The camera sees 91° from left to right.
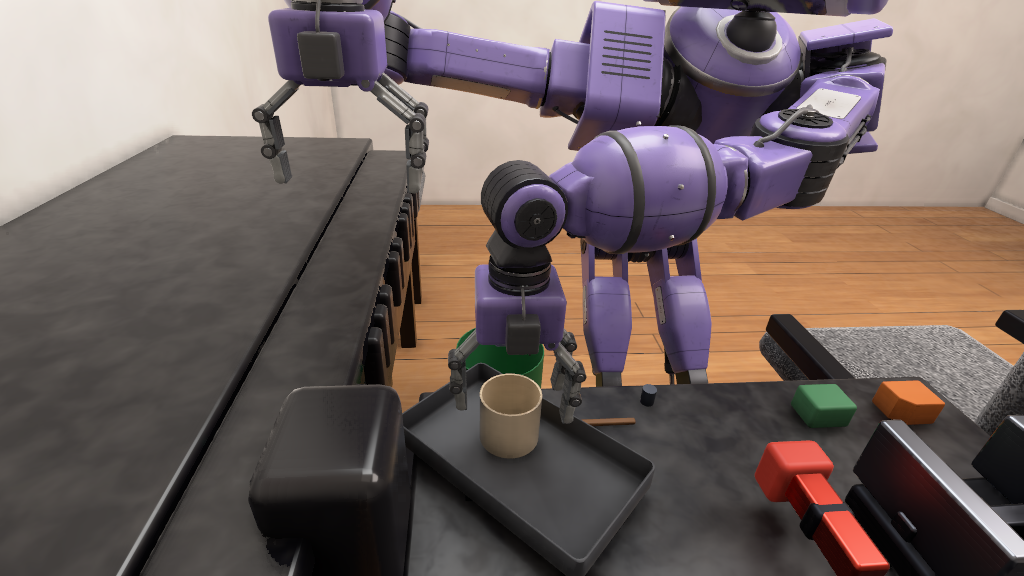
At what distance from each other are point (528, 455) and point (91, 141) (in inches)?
43.88

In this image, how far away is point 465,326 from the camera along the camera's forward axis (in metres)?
2.202

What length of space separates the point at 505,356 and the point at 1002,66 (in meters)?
3.902

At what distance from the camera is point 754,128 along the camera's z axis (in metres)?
0.571

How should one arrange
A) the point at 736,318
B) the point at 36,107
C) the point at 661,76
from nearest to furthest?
the point at 661,76
the point at 36,107
the point at 736,318

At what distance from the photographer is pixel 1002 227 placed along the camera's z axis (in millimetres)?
3445

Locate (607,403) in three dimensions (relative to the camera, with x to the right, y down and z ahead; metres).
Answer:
(0.138, 0.167, 0.725)

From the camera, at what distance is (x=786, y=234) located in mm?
3199

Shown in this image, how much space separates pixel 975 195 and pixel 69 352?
5.116 metres

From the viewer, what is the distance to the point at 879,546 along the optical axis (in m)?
0.542

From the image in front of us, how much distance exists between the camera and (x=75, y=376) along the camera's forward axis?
537mm

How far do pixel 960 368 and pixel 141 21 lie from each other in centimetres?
210.3

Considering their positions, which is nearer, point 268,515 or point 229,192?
point 268,515

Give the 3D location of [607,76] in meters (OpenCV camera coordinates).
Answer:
(0.137, -0.303, 0.720)

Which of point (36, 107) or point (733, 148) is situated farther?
point (36, 107)

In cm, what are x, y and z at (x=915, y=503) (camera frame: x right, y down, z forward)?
(40.8, 21.8, 50.8)

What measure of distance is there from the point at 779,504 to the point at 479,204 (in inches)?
118.02

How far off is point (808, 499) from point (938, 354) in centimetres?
100.8

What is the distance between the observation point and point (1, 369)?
542mm

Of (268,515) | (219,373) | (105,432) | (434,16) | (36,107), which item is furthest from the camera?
(434,16)

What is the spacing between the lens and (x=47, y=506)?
40.7cm

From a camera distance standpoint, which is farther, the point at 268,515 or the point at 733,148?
the point at 733,148

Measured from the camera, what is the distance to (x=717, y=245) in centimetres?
301.8
